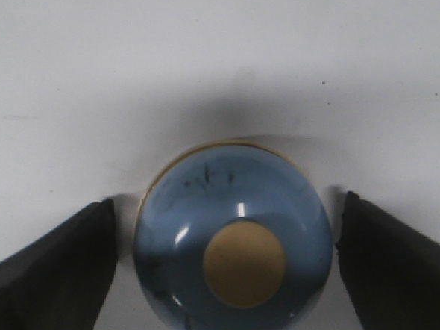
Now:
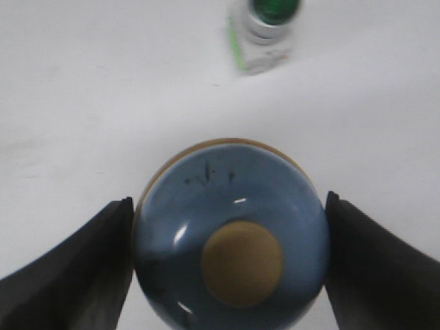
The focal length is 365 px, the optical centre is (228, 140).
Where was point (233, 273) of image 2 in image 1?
moved
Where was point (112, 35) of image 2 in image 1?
[354, 28]
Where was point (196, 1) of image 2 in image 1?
out of view
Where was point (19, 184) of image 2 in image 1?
hidden
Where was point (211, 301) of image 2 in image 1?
moved
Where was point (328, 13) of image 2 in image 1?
out of view
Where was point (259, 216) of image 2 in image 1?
moved
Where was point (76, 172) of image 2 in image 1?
hidden
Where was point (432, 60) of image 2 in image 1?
out of view
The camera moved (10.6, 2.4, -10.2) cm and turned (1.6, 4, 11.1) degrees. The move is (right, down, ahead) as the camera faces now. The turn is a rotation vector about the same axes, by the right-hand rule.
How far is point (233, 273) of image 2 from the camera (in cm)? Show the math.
In image 1: it moved, so can't triangulate
Estimated depth ≈ 9.0 cm
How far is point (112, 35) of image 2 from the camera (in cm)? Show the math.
In image 1: (354, 28)
Lens distortion: small
Corrected for the turn = (354, 28) rotated by (-1.6, -4, -11.1) degrees = (303, 22)
Parallax in x = 303 - 112 = 191 px
Pixels from centre = 303 - 228 = 75 px
Depth = (focal length · move right - pixels from centre · move ahead) / parallax = (365 · 10.6 - 75 · (-10.2)) / 191 = (3869 - (-765)) / 191 = 4634 / 191 = 24.3 cm
